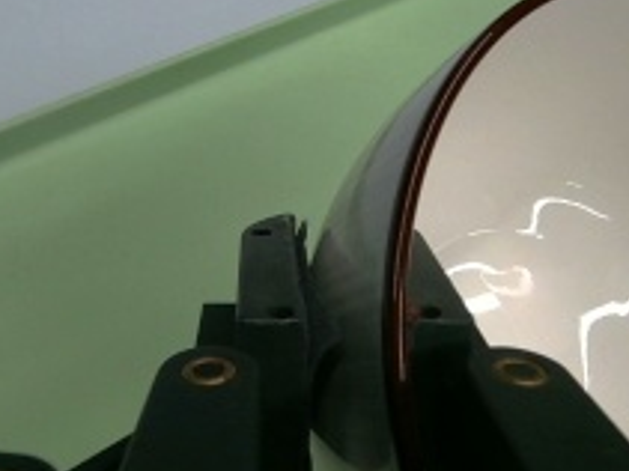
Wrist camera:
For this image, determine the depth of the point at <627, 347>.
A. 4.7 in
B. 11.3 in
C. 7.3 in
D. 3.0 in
C. 7.3 in

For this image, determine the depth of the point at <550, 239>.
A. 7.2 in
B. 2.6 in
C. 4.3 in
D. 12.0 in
A. 7.2 in

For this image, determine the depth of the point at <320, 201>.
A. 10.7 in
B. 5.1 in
A. 10.7 in

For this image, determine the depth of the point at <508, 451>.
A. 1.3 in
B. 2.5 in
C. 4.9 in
B. 2.5 in

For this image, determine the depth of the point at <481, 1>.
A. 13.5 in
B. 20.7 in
A. 13.5 in

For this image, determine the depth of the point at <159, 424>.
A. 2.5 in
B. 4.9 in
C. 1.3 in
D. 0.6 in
A. 2.5 in

